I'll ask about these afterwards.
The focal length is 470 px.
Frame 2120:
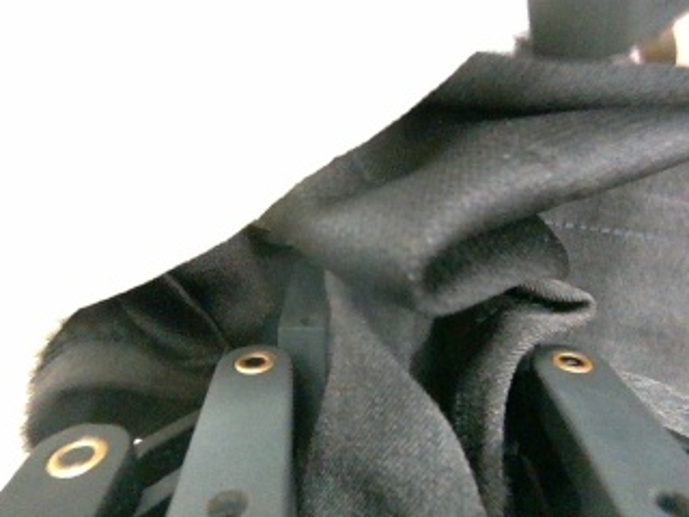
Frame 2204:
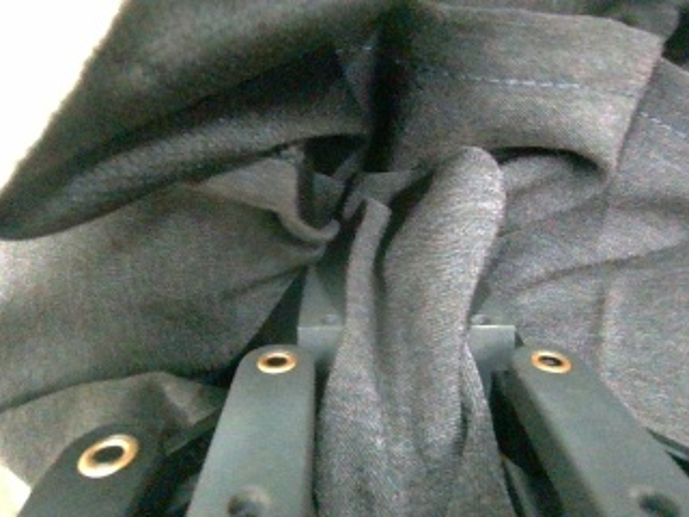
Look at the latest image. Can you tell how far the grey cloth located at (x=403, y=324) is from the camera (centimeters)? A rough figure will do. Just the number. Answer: 8
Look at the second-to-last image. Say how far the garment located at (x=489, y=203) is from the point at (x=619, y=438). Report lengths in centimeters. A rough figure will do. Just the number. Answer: 4
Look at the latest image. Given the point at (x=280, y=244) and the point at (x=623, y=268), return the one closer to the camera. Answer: point at (x=280, y=244)
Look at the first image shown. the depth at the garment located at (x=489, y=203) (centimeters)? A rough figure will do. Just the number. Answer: 7
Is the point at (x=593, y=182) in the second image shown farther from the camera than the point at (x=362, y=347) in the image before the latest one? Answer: Yes
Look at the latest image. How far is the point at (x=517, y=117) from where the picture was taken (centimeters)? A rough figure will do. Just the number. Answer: 9
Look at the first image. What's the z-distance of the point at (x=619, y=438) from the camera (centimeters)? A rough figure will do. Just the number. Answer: 6
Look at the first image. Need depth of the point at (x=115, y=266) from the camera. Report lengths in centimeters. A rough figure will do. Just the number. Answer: 14
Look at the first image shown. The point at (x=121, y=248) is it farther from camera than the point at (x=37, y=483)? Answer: Yes
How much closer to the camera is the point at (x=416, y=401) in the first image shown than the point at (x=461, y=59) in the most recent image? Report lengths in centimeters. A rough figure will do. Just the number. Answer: 3
